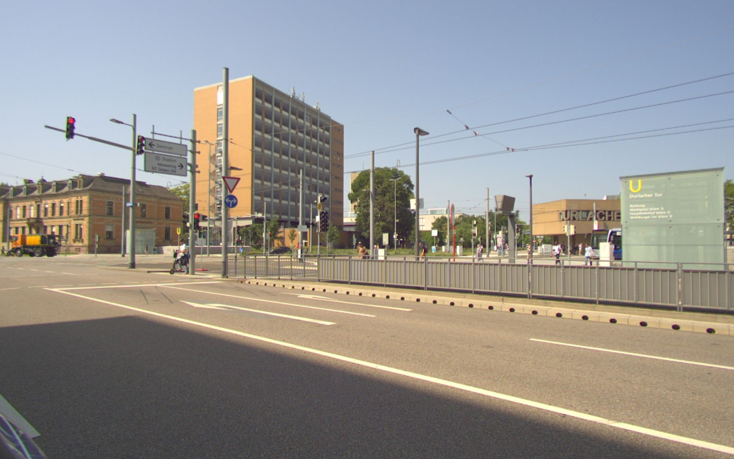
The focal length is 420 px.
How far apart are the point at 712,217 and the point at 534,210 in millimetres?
50953

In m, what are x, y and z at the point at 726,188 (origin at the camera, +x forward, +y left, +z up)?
(16.80, -13.90, 1.54)

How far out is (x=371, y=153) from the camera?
26.7 metres

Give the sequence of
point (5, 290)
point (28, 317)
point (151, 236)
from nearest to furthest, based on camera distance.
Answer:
point (28, 317) → point (5, 290) → point (151, 236)

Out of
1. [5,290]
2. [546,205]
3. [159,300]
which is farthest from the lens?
[546,205]

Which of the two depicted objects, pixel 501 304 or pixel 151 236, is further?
pixel 151 236

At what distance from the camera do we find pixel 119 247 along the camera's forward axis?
7577cm

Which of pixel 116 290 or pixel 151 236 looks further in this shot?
pixel 151 236

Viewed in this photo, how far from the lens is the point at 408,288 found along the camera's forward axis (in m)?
12.3

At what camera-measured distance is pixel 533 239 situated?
2057 cm

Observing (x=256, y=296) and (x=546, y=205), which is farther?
(x=546, y=205)

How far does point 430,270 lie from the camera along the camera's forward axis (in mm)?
11887

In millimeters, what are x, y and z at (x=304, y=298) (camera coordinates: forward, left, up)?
(11414, 1712, -1834)

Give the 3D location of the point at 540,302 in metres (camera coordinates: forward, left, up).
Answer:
(9.91, -4.03, -1.64)

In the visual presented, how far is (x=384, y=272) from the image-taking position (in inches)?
508

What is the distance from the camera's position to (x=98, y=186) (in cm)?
7352

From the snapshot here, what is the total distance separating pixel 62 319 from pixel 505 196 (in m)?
17.6

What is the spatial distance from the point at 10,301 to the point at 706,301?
1537cm

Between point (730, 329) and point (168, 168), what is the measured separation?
20012 millimetres

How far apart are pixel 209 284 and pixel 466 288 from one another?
9508mm

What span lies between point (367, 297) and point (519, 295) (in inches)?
162

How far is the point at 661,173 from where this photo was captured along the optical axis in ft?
58.5

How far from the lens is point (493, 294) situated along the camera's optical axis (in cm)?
1094
